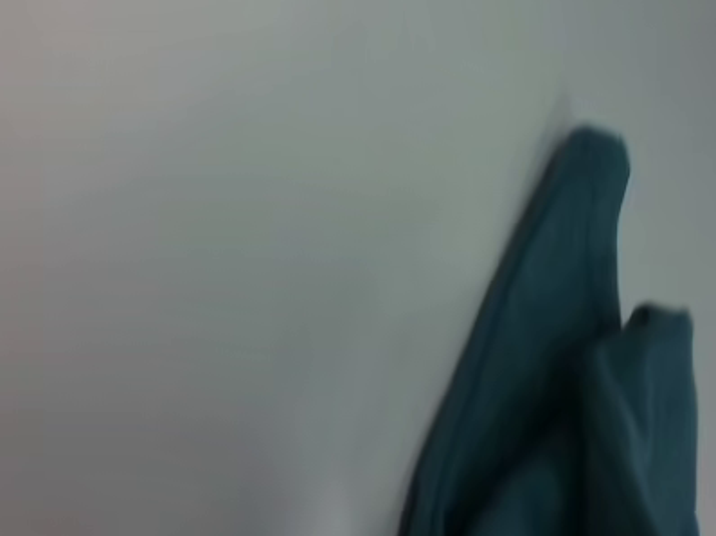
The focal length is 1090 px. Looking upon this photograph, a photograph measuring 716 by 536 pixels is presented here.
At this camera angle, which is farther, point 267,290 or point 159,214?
point 267,290

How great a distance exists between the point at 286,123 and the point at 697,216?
353 millimetres

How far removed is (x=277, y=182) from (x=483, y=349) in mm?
81

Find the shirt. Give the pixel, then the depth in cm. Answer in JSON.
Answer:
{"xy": [569, 430], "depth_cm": 22.9}

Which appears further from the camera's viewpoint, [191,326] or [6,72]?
[191,326]

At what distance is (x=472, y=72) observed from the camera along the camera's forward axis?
0.235 m

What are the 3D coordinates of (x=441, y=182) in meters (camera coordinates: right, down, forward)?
(0.017, -0.017, 0.217)

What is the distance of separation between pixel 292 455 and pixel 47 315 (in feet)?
0.183

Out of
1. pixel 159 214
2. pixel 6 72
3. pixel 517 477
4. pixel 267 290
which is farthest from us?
pixel 517 477

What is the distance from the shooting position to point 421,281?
0.207m

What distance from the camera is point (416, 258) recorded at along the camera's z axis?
0.205 m

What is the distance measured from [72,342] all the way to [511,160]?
0.517 feet

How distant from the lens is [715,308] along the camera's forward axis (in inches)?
20.29

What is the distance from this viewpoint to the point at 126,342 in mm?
127

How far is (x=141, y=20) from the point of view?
132 mm

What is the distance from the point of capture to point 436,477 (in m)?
0.205

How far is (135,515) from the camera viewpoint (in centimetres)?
12.8

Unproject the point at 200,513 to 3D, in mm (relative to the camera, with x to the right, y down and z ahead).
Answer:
(-20, 31, 140)
